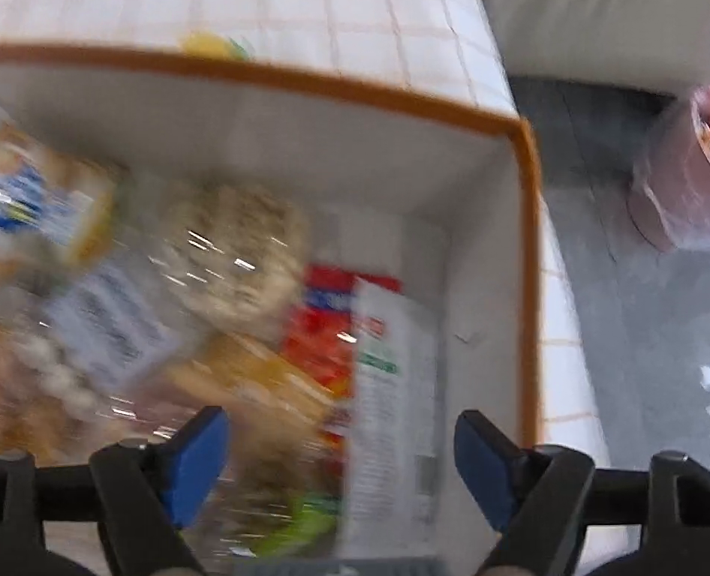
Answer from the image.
From the camera, how far is pixel <561, 286>? Give it in cm. Approx. 34.7 centimetres
At which pixel can you see the box, and how far away, in cm? Don't guess: give 'null' if it isn't shown. <233, 71>, 21.8 centimetres
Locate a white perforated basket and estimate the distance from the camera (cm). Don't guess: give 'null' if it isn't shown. null
